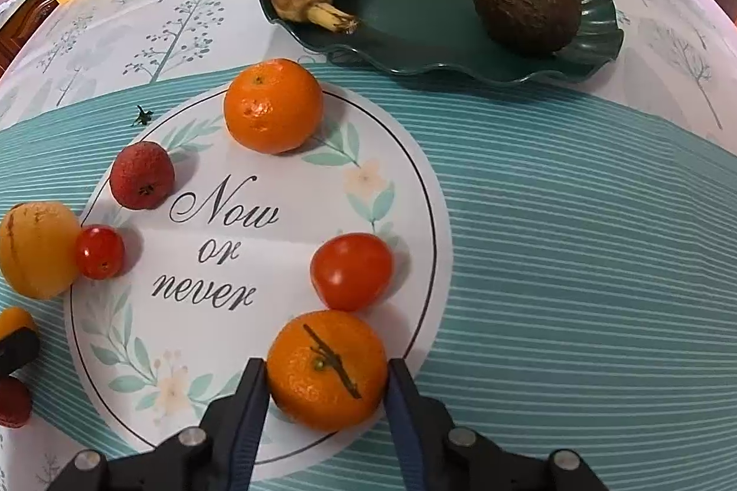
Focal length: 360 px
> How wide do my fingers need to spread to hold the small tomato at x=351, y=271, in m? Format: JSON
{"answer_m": 0.029}
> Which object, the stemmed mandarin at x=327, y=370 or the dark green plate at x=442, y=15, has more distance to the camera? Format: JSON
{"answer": "dark green plate"}
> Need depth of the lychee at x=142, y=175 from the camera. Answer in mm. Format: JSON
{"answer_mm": 148}
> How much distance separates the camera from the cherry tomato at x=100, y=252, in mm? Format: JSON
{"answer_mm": 146}
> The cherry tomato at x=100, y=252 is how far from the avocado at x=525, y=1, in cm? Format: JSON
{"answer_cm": 23.5}
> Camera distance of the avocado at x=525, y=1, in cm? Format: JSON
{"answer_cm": 11.3}
